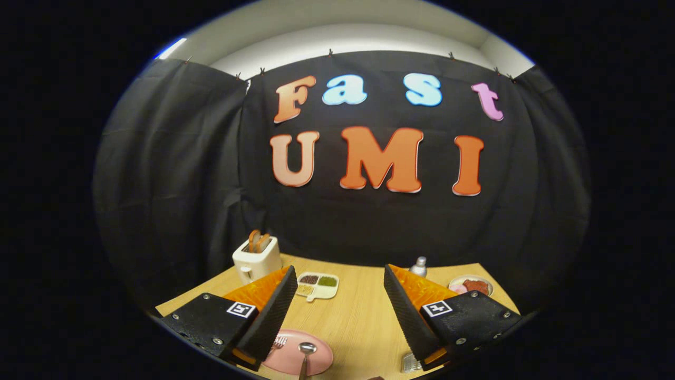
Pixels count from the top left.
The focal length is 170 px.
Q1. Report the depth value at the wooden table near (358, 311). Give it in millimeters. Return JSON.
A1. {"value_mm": 420}

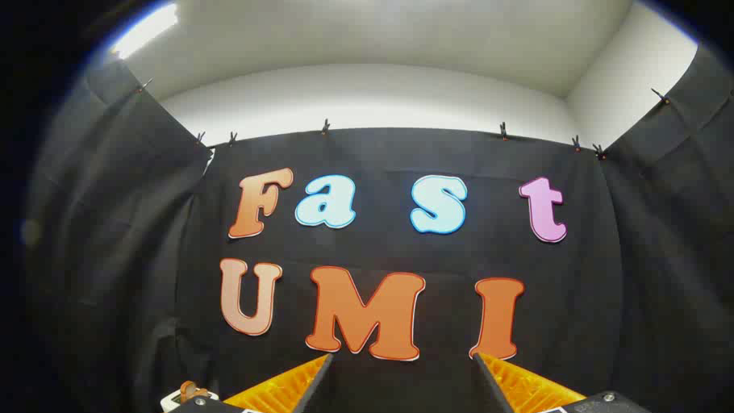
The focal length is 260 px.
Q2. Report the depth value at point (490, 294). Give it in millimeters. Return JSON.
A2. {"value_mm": 658}

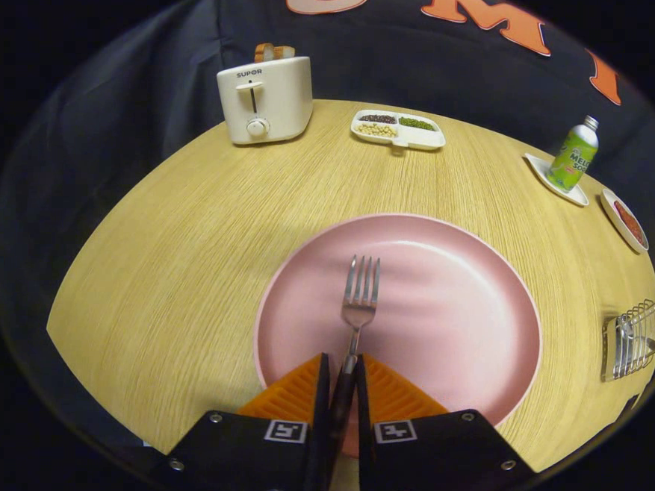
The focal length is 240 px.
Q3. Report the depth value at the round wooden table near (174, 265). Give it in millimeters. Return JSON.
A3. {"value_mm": 216}

